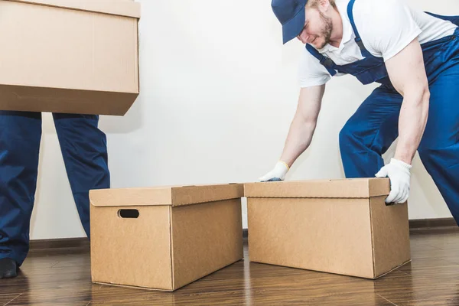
The camera sees the white work glove at (396, 180) at a depth of 2.04 m.
Relative to the camera, the point at (303, 25) sits at a depth of 2.19 m.
The depth of the cap brim at (294, 26) is 2.19 m.
The distance from the camera to the blue trouser leg at (83, 157) exceeds that to the cardboard box lid at (164, 194) by 0.56 m.
The brown cardboard box at (328, 226) is at a depth of 2.04 m.
Relative to the camera, the point at (452, 93) sits at a depth of 2.17 m.
Of the point at (441, 87) and the point at (211, 59), the one with the larger depth is the point at (211, 59).
